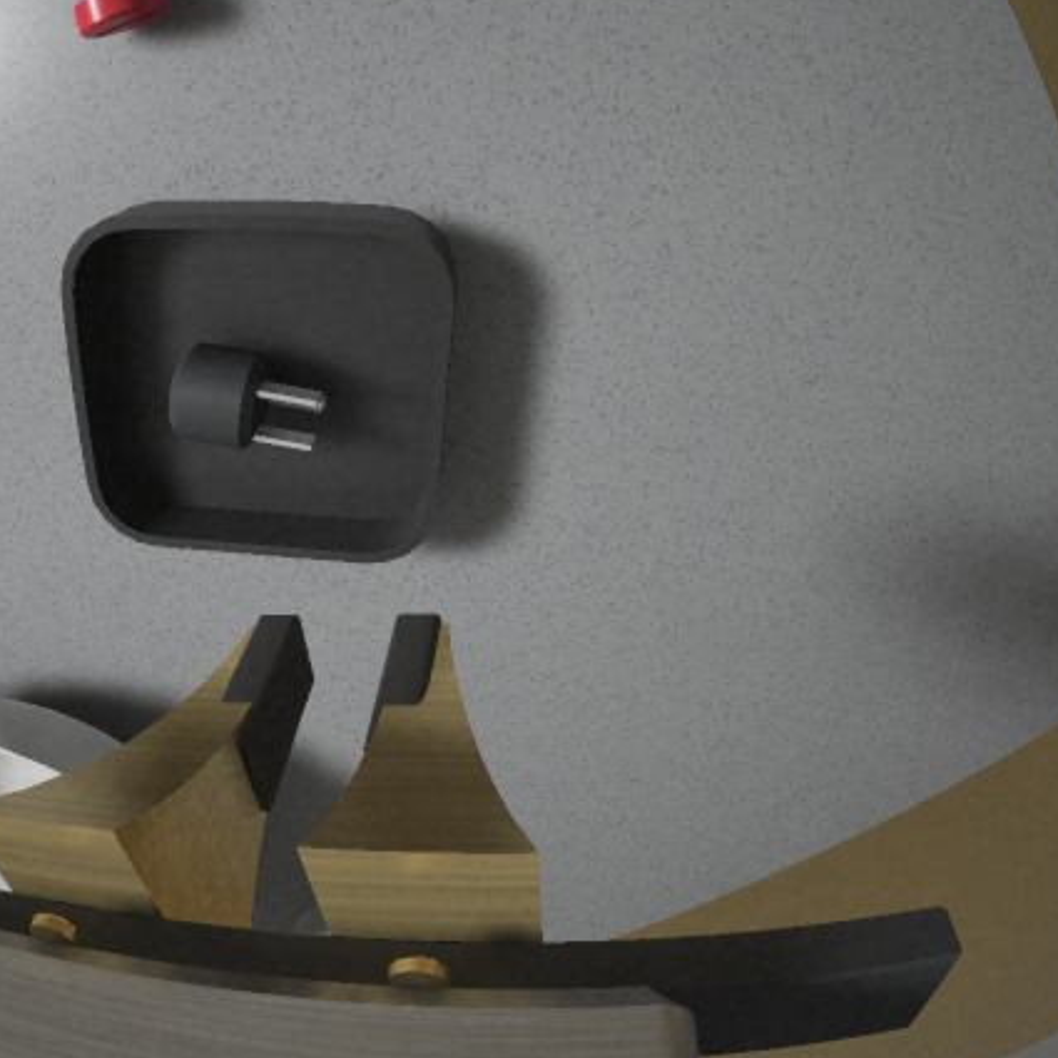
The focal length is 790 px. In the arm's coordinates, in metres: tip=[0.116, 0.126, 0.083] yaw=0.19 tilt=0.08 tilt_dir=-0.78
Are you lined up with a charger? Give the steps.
Charger: pixel (232, 399)
Going straight down, the gripper lands at: (420, 355)
Gap right in the image ≈ -0.046 m
Gap up in the image ≈ 0.002 m
Image right, in the arm's axes = (cos(yaw), sin(yaw)) = (cos(0.19), sin(0.19)) = (0.982, 0.189)
Image up, in the arm's axes = (-sin(yaw), cos(yaw)) = (-0.189, 0.982)
Move = gap right × image right + gap up × image up = -0.046 × (0.982, 0.189) + 0.002 × (-0.189, 0.982) = (-0.046, -0.007) m
New position = tip + move = (0.116, 0.126) + (-0.046, -0.007) = (0.070, 0.119) m
Length of the move = √((-0.046)² + (-0.007)²) = 0.047 m
Lined up (within 0.02 m)? 0.047 ≥ 0.02, so no
